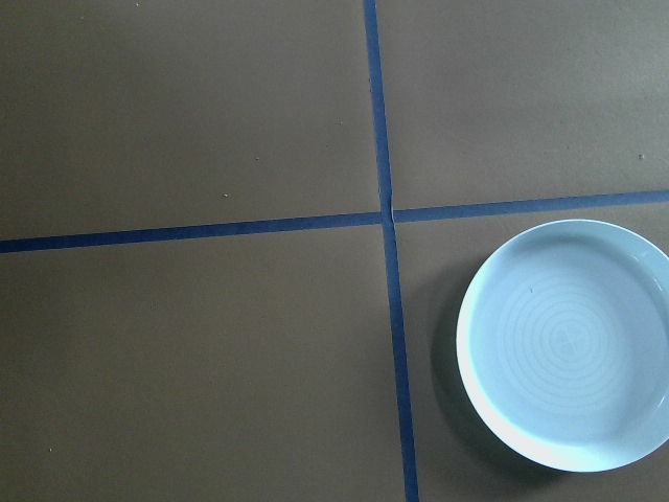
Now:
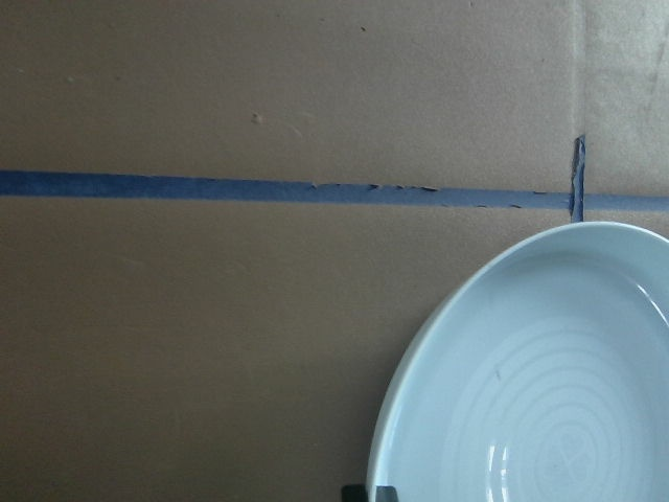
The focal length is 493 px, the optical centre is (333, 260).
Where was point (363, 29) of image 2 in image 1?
out of view
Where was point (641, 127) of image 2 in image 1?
out of view
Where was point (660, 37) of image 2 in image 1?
out of view
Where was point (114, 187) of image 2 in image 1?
[578, 202]
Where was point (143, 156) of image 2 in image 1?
[590, 185]
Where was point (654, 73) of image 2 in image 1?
out of view
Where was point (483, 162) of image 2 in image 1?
out of view
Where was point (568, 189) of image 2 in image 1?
out of view
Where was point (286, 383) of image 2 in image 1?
out of view
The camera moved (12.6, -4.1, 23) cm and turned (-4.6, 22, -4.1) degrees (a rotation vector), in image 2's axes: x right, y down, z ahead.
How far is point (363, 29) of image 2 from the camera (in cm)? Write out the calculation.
Match in image 1: out of view, so can't triangulate
Depth ≈ 23.7 cm
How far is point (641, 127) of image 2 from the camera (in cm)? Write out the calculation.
Match in image 1: out of view, so can't triangulate
Depth ≈ 30.8 cm
